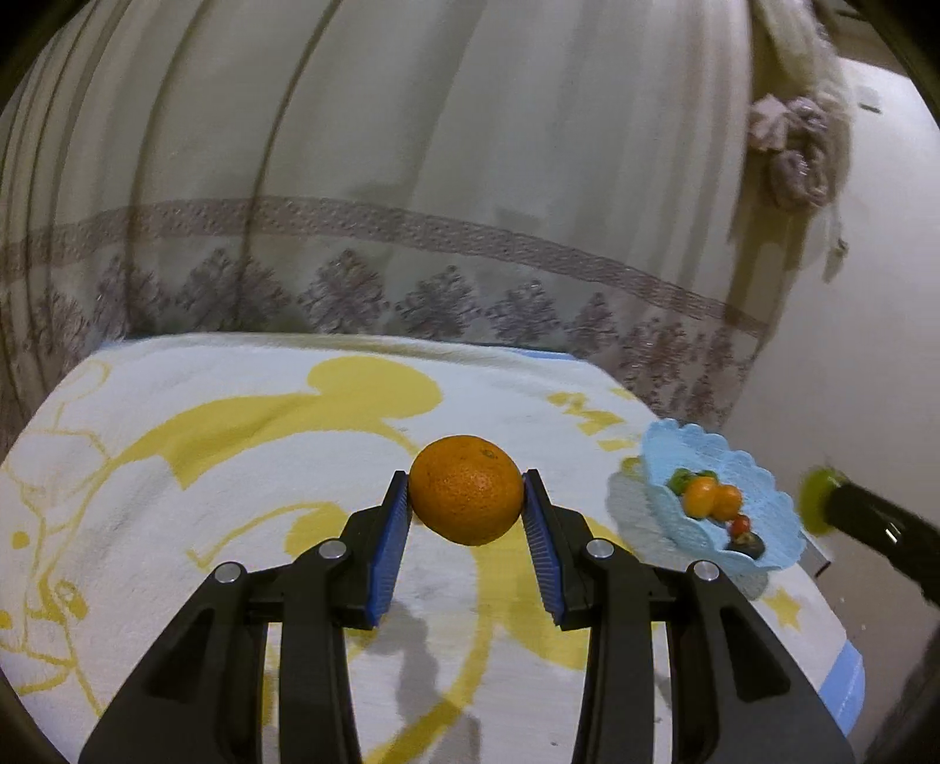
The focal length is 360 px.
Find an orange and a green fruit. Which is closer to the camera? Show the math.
Orange: pixel (465, 486), depth ≈ 10.3 cm
Green fruit: pixel (683, 476), depth ≈ 31.6 cm
Comparison: 10.3 < 31.6
Closer: orange
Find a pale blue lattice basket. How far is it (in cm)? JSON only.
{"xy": [670, 446], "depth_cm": 35.2}
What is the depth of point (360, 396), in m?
0.370
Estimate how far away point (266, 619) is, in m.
0.063
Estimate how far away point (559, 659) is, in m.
0.173
